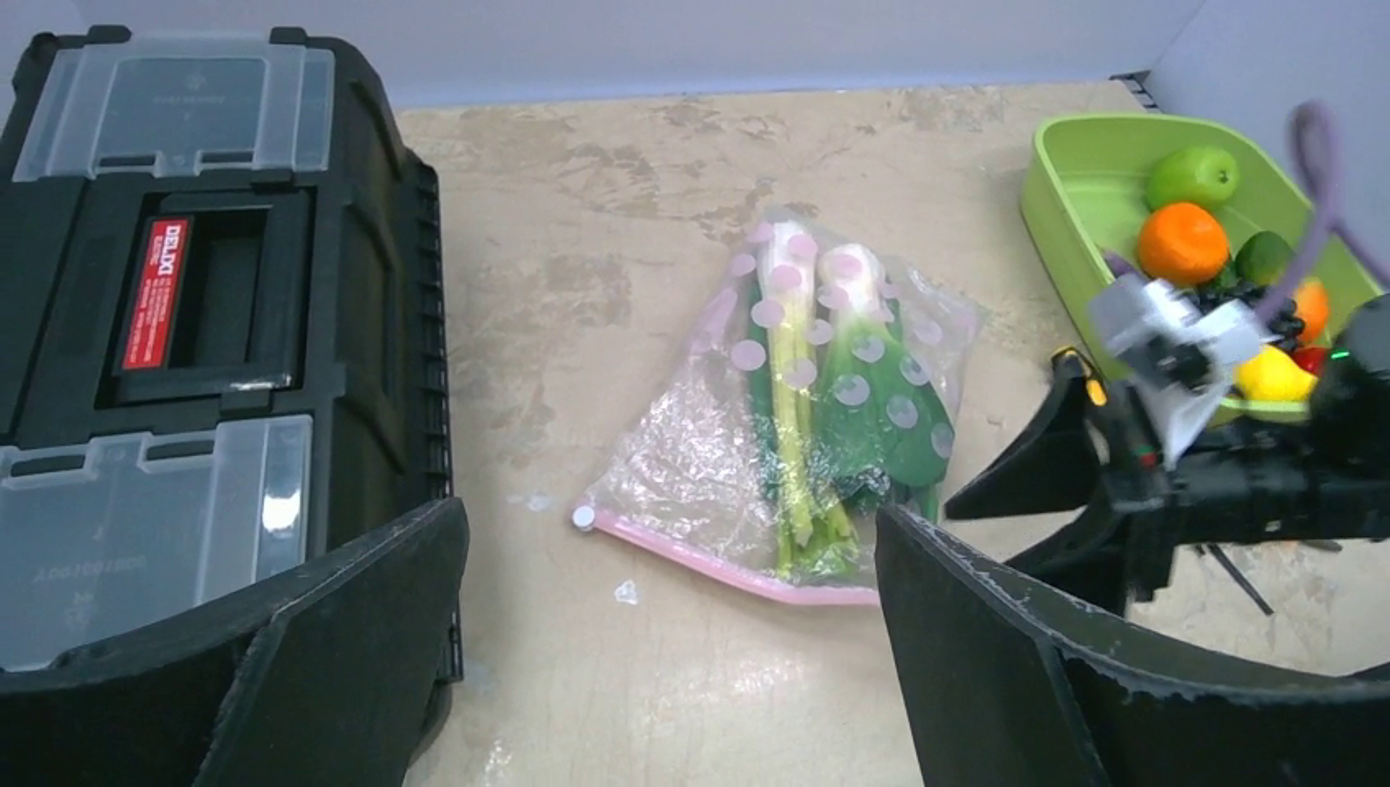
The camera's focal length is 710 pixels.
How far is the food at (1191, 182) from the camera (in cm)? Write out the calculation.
Real span ≈ 5.7 cm
Edge pixels: (1191, 148), (1192, 202)
Span in the image = √((1192 − 1191)² + (202 − 148)²) = 54 px
Distance from the camera = focal length × real span / span in the image = 710 × 5.7 / 54 = 74.9 cm
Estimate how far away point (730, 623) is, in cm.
48.7
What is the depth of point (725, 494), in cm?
52.0
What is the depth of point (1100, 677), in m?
0.066
